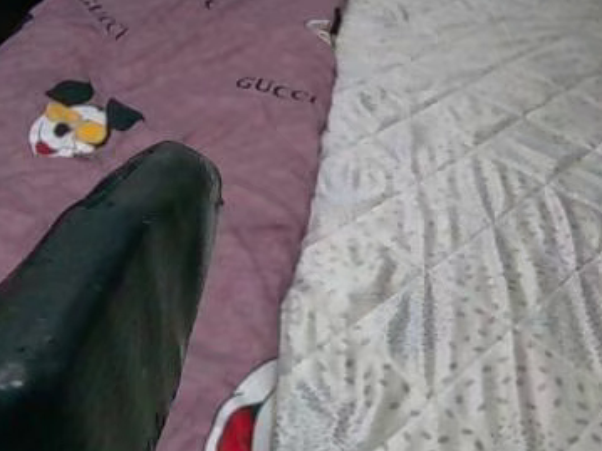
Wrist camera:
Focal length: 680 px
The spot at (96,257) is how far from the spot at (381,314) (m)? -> ~0.518m.
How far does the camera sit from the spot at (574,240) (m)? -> ~0.628m.
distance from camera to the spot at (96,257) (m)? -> ~0.070m.
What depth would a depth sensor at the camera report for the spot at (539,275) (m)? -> ~0.599m.
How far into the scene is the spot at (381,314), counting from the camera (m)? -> ~0.575m.
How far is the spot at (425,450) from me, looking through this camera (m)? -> ~0.487m.
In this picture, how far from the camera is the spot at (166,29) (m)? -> ~0.888m.
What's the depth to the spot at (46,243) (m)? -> ~0.073m.
